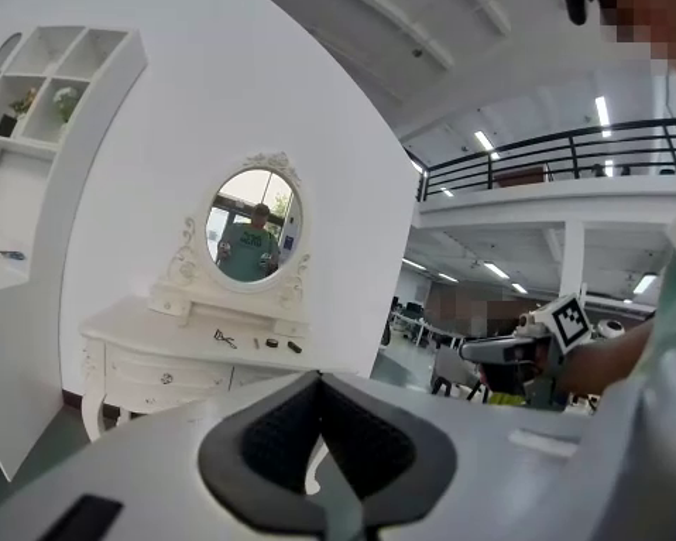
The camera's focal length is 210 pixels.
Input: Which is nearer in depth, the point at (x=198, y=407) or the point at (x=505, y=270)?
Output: The point at (x=198, y=407).
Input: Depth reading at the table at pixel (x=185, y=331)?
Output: Approx. 63.6 centimeters.
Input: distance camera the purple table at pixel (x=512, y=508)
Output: Purple table not visible.
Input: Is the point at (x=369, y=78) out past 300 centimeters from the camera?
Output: Yep.
